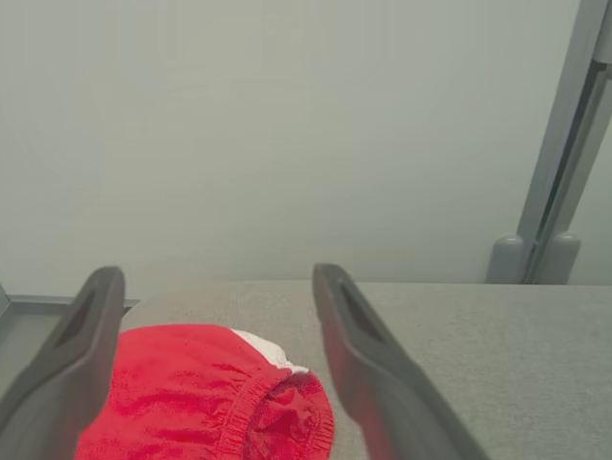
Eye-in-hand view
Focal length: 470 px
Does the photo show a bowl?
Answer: No
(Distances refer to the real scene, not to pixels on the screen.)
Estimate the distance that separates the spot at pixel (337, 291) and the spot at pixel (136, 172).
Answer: Roughly 68.5 cm
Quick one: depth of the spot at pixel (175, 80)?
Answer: Roughly 63.1 cm
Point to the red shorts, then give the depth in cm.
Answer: (189, 444), 26.0 cm
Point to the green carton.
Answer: Can't see any green carton
